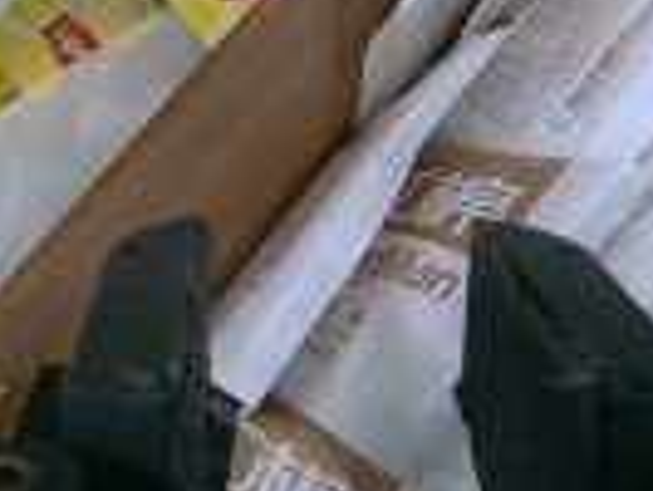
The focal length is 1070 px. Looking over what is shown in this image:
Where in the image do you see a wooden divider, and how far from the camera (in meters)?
(262, 110), 0.144 meters

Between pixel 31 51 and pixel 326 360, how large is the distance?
6.0cm

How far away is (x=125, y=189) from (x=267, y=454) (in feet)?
0.143

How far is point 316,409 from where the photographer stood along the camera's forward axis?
0.147 m

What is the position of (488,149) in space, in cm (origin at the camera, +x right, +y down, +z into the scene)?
(2.4, -1.4, 16.0)

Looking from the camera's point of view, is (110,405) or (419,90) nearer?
(110,405)

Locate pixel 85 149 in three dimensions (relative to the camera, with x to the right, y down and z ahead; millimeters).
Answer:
(-35, -14, 151)

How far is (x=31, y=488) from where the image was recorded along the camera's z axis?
0.067 metres

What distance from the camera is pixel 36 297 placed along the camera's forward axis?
0.125 m

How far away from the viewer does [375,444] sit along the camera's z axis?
14.0 centimetres

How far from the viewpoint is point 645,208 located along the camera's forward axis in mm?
142

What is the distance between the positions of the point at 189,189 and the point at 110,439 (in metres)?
0.071

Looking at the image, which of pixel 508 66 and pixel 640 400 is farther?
pixel 508 66

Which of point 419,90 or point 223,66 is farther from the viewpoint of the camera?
point 419,90

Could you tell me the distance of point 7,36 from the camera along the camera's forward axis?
0.144 metres

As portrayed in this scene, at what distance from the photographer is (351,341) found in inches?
5.85

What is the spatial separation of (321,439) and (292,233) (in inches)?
1.17

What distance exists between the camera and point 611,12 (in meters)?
0.156
